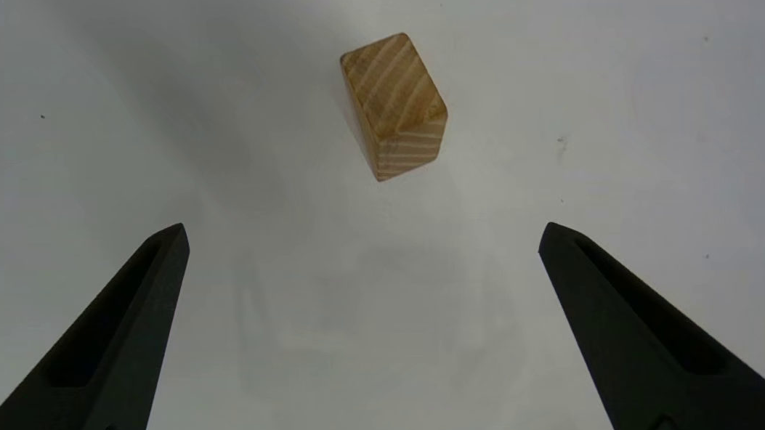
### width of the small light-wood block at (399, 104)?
27 mm.

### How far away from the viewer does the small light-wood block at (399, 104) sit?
153 mm.

